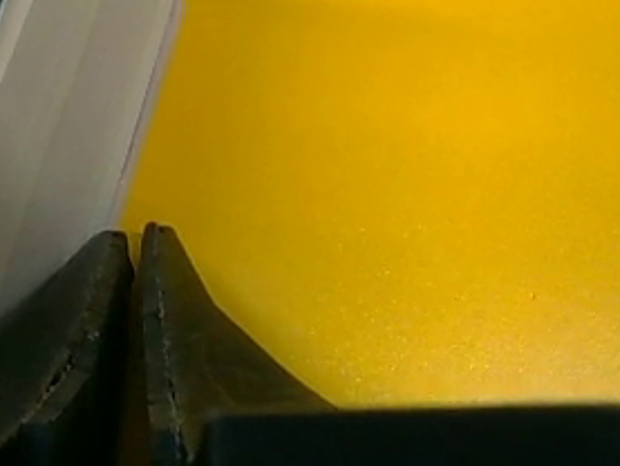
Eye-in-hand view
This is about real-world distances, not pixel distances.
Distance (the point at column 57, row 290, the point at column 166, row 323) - 0.019 metres
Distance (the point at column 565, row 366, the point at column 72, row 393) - 0.092 metres
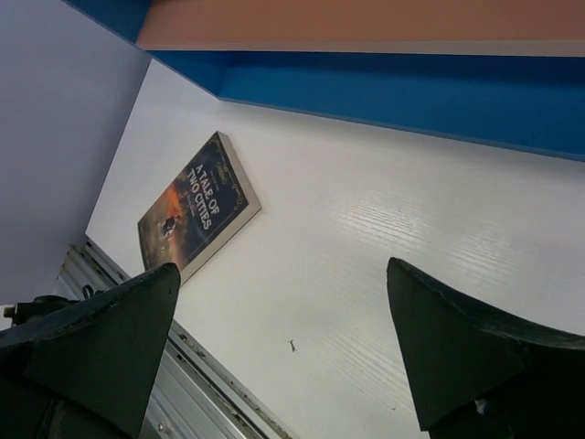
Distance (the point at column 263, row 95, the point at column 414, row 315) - 0.414 metres
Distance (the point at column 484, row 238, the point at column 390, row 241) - 0.078 metres
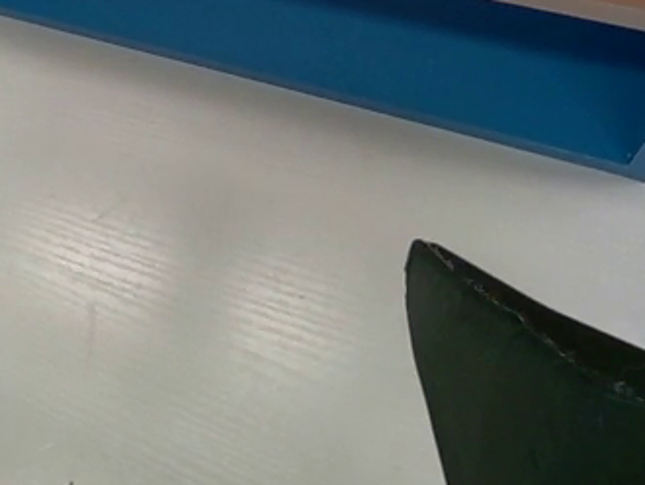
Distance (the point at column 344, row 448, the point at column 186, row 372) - 0.086 metres
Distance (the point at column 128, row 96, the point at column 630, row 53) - 0.271 metres
